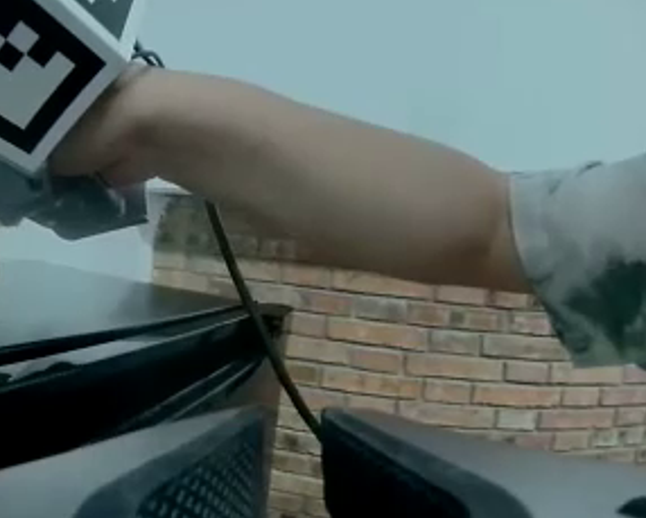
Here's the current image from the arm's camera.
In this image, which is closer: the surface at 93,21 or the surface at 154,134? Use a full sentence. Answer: Checking the surface at 93,21 against the surface at 154,134, the one with less depth is the surface at 93,21.
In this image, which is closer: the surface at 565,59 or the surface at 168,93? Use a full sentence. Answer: Checking the surface at 565,59 against the surface at 168,93, the one with less depth is the surface at 168,93.
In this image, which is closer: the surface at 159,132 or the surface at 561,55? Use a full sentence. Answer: Checking the surface at 159,132 against the surface at 561,55, the one with less depth is the surface at 159,132.
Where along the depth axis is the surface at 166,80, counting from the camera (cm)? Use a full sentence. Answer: The surface at 166,80 lies at roughly 14.3 cm from the camera.
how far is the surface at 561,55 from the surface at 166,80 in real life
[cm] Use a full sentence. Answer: A straight line from the surface at 166,80 to the surface at 561,55 would be 90.0 cm long.
